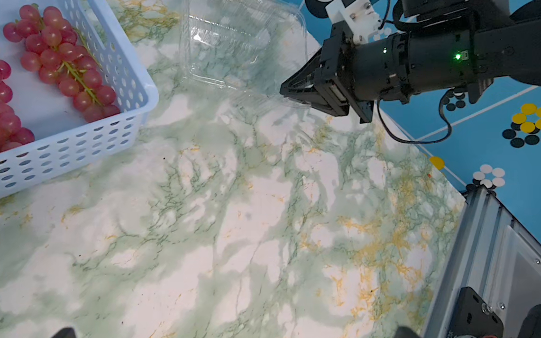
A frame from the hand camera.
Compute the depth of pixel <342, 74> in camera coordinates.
32.6 cm
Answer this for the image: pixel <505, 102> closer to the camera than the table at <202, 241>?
no
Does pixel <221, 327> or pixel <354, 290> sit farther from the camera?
pixel <354, 290>
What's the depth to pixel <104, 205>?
29.7 cm
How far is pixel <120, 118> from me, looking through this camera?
25.8 cm
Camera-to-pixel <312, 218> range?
42.2 cm
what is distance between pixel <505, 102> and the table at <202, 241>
52.3 cm
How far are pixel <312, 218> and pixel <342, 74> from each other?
17.5 cm
